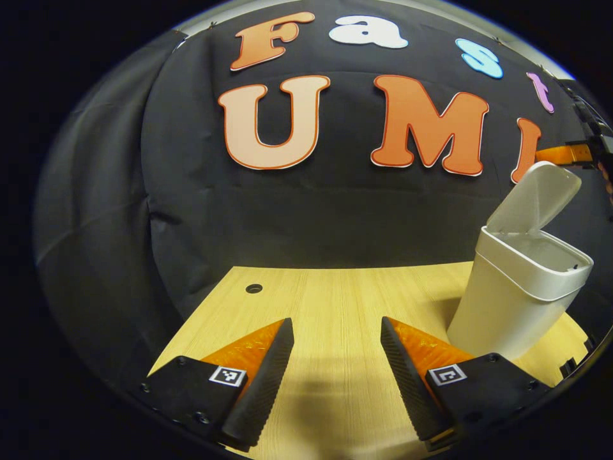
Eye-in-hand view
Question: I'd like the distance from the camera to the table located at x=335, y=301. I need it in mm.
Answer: The camera is 546 millimeters from the table located at x=335, y=301.

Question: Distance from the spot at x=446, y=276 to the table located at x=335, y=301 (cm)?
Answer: I get 39.4 centimeters.

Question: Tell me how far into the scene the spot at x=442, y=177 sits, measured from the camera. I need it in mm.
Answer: 460 millimeters from the camera.

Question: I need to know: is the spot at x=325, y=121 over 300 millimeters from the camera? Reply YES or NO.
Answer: YES

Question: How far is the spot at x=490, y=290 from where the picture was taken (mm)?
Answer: Close to 221 millimeters.

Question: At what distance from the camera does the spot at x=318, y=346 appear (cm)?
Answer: 40.3 centimeters or so.

